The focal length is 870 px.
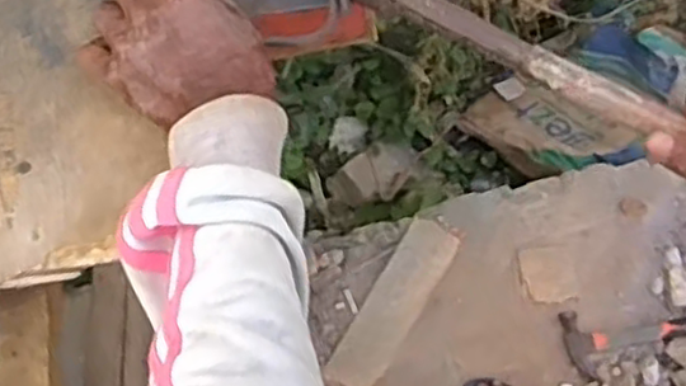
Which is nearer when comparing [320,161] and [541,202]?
[541,202]

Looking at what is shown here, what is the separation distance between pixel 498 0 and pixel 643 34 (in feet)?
1.066

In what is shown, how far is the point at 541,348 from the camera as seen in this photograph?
4.861 feet

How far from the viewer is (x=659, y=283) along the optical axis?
59.27 inches

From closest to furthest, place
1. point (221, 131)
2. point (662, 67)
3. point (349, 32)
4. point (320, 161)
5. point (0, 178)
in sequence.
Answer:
point (221, 131), point (0, 178), point (349, 32), point (662, 67), point (320, 161)

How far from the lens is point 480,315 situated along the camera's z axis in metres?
1.505

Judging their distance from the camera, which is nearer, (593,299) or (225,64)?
(225,64)

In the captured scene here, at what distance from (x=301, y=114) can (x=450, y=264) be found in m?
0.585

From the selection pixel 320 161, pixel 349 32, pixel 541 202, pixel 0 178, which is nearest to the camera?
pixel 0 178

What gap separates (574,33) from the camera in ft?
6.824

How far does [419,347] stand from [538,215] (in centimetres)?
33.7

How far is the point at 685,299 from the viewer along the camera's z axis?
1488mm

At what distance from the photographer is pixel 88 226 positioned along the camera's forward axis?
20.51 inches

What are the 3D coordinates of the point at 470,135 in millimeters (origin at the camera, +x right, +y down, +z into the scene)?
(308, -140, 2099)

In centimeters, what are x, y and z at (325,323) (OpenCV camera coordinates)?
(-3.0, 22.3, 150.4)

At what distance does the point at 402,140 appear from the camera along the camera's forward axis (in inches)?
79.69

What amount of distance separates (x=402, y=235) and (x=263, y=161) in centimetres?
109.8

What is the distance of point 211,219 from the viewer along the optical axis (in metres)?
0.435

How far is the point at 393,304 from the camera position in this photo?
59.21 inches

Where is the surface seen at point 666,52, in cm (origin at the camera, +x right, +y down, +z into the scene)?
(70.8, -30.7, 190.1)

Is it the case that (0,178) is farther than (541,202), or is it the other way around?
(541,202)

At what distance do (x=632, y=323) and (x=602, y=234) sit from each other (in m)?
0.168

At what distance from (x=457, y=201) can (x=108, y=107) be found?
1.137 meters
